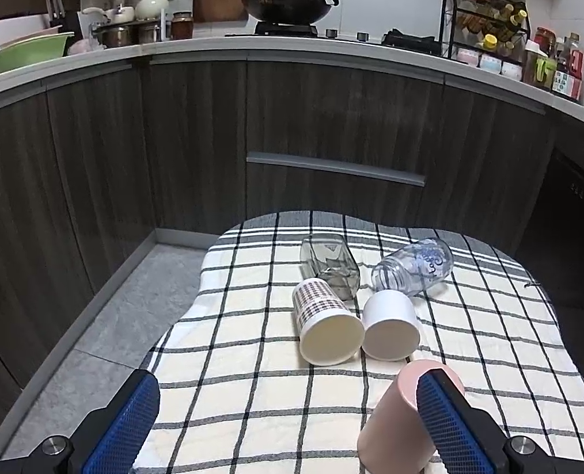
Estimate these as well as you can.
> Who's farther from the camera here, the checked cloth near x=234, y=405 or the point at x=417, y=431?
The checked cloth near x=234, y=405.
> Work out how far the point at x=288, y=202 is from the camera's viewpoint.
122.4 centimetres.
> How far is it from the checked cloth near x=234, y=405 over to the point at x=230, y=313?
14.0 centimetres.
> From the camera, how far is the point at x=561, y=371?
36.9 centimetres.
